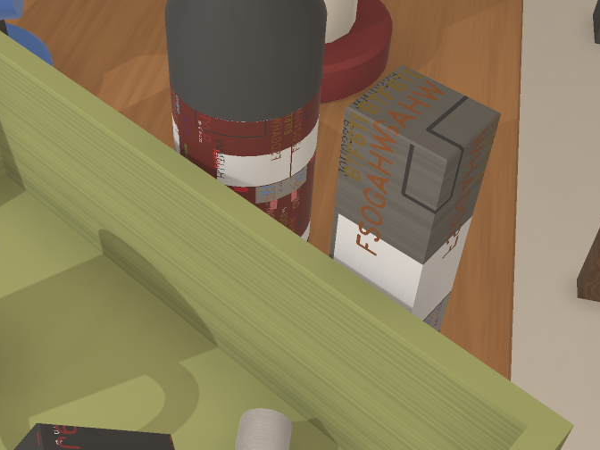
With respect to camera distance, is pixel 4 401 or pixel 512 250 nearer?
pixel 4 401

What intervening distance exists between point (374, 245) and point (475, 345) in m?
0.17

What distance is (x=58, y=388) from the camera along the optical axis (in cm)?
45.9

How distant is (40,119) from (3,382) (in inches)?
5.89

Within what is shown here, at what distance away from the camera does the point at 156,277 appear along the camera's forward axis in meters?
0.49

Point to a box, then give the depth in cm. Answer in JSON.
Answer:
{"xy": [410, 187], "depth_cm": 32.4}

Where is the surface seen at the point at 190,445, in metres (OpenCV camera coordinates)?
(-0.057, 0.115, 0.440)

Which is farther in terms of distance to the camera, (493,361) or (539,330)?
(539,330)

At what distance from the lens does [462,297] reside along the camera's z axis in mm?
524

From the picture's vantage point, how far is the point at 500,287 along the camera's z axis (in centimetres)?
53.1

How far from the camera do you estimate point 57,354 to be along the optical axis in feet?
1.56

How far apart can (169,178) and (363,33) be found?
0.957ft

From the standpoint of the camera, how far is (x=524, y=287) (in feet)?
5.74

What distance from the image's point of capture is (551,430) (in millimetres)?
324

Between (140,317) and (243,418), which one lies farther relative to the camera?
(140,317)

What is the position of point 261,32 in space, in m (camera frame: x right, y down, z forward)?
(-0.017, -0.083, 0.367)

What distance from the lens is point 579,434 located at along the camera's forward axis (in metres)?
1.52

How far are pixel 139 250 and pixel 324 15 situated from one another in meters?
0.18
